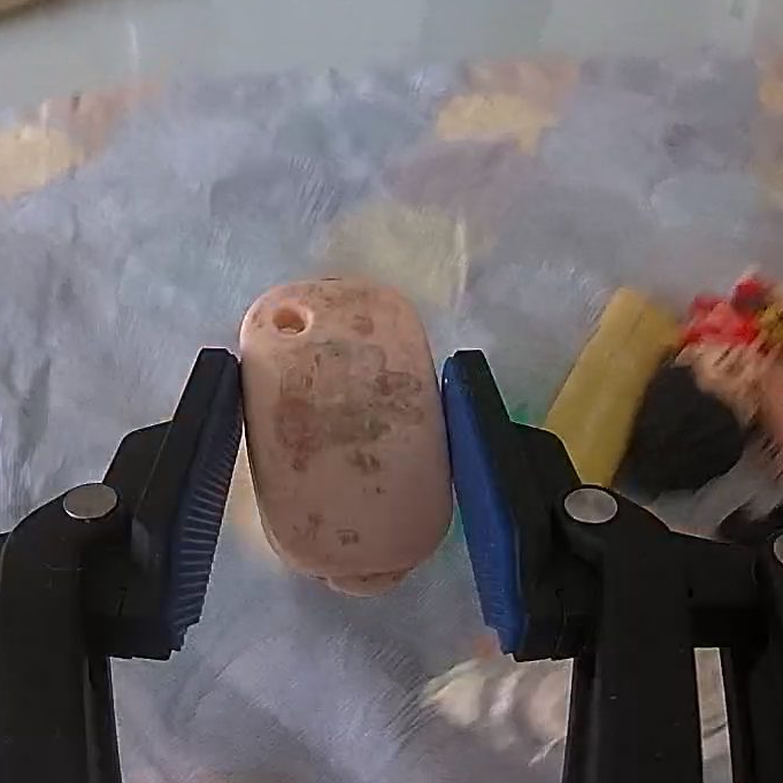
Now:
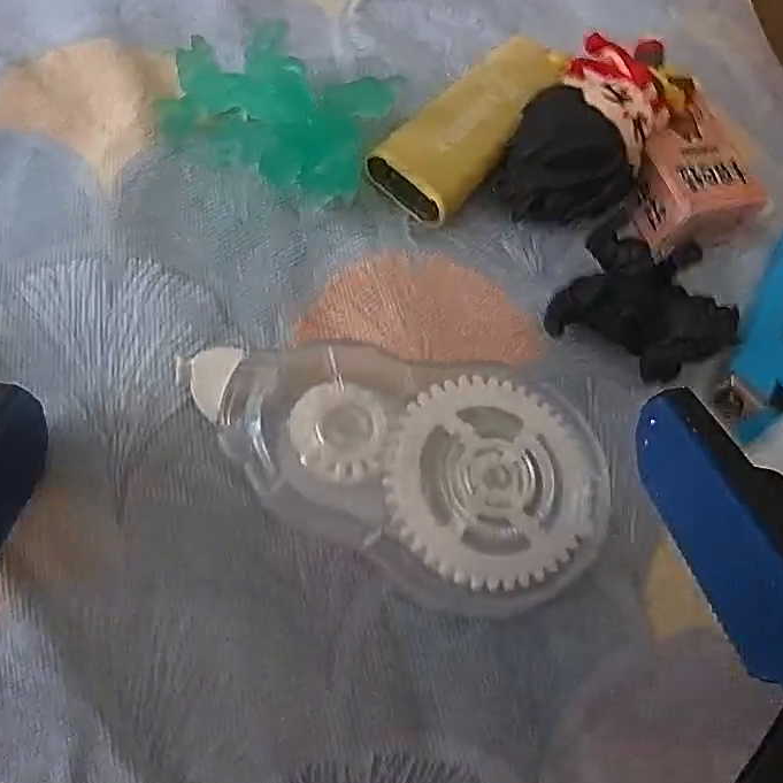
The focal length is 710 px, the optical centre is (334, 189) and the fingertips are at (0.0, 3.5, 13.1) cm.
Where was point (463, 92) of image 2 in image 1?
[585, 381]
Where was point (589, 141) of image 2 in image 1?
[714, 428]
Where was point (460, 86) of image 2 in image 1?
[580, 373]
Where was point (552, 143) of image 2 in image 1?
[680, 433]
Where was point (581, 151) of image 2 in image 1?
[708, 436]
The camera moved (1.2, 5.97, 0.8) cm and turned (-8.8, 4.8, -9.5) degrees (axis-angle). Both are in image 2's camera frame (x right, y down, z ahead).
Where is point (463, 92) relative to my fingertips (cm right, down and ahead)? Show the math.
In image 1: (585, 381)
Lens distortion: too large to triangulate
Estimated depth ~ 18.3 cm
Right of the camera = (x - centre x) * depth / focal length = (463 - 334) * 18.3 / 710 = 3.3 cm
Down from the camera = (y - centre y) * depth / focal length = (92 - 189) * 18.3 / 710 = -2.5 cm
From the fingertips = (right, down, depth) - fingertips = (3.3, -2.5, 18.3) - (0.0, 3.5, 13.1) = (3.3, -6.0, 5.2) cm
Between the fingers? no
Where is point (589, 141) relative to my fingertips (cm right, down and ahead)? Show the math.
In image 1: (714, 428)
Lens distortion: too large to triangulate
Estimated depth ~ 16.2 cm
Right of the camera ~ 6.1 cm
Down from the camera ~ -1.1 cm
From the fingertips = (right, down, depth) - fingertips = (6.1, -1.1, 16.2) - (0.0, 3.5, 13.1) = (6.1, -4.6, 3.1) cm
Between the fingers? no
